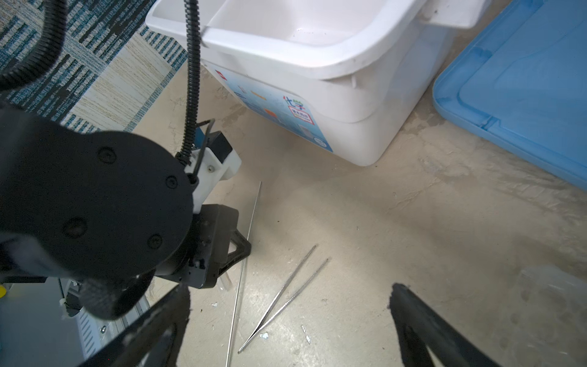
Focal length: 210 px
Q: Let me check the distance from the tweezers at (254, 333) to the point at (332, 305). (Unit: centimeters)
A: 9.8 centimeters.
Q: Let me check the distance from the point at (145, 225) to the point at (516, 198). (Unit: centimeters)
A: 28.4 centimeters.
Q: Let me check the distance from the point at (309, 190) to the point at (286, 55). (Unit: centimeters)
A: 17.6 centimeters.
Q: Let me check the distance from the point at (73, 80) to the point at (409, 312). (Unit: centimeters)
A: 75.9 centimeters.
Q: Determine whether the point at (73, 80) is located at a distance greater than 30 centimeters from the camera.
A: Yes.
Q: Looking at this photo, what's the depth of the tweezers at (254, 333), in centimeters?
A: 23.6 centimeters.
